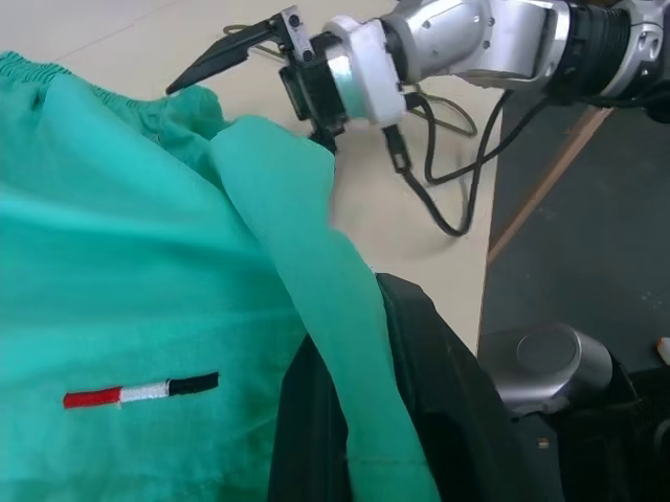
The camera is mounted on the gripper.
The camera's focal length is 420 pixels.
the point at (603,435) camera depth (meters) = 0.34
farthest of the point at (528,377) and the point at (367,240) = point at (528,377)
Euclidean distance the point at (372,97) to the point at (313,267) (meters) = 0.19
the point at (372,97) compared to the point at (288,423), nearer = point at (288,423)
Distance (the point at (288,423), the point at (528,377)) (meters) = 0.40
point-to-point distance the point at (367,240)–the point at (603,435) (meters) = 0.27
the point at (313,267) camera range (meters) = 0.08
